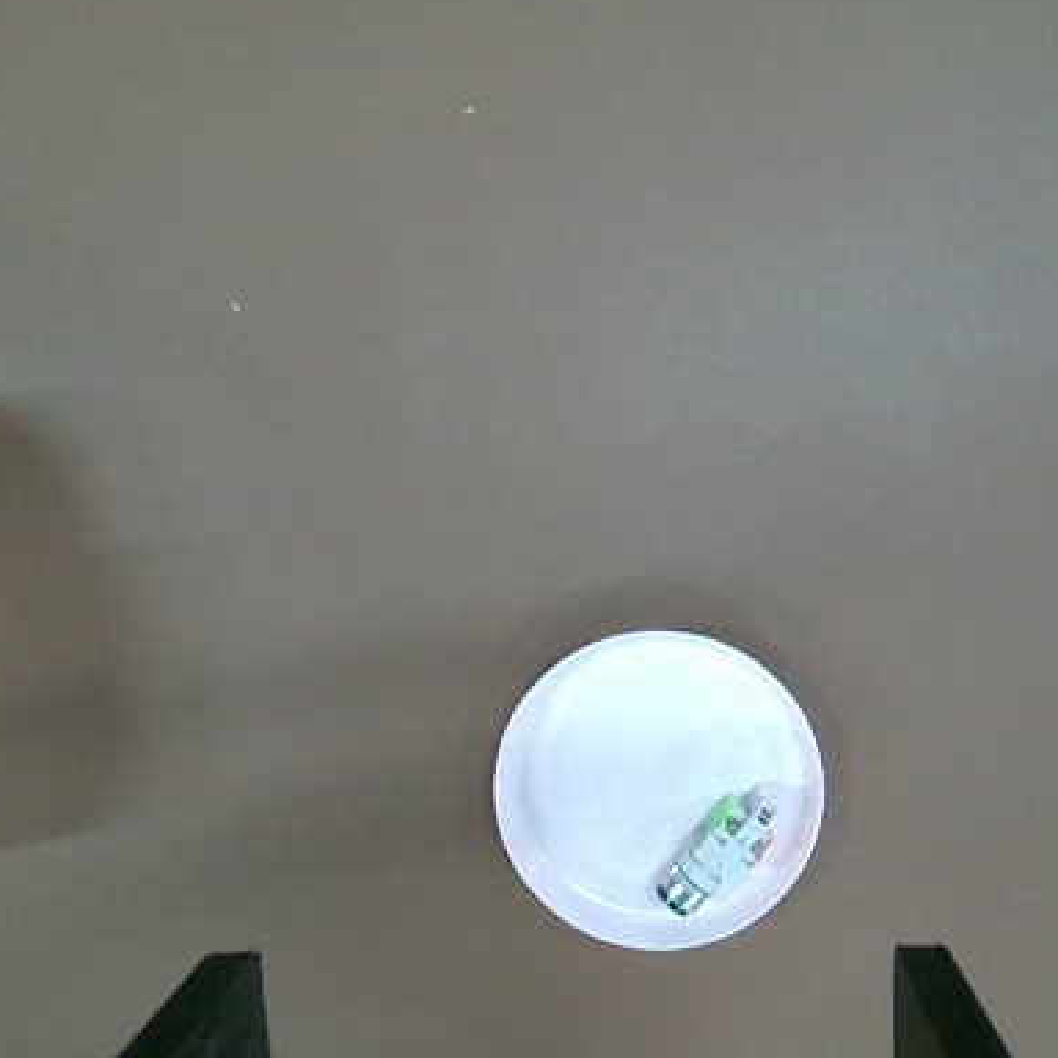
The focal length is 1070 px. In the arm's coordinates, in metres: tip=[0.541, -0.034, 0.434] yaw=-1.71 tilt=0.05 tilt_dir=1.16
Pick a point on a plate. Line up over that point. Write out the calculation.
Plate: at (648, 725)
Where the gripper would land: (663, 606)
Error right in the picture ≈ -0.009 m
Error up in the picture ≈ -0.067 m
Picture right, in the arm's axes = (cos(yaw), sin(yaw)) = (cos(-1.71), sin(-1.71)) = (-0.139, -0.990)
Picture up, in the arm's axes = (-sin(yaw), cos(yaw)) = (0.990, -0.139)
Move = error right × picture right + error up × picture up = -0.009 × (-0.139, -0.990) + (-0.067) × (0.990, -0.139) = (-0.065, 0.018) m
New position = tip + move = (0.541, -0.034) + (-0.065, 0.018) = (0.476, -0.016) m
Length of the move = √((-0.065)² + 0.018²) = 0.067 m
Lined up before the move (within 0.02 m)? 0.067 ≥ 0.02, so no
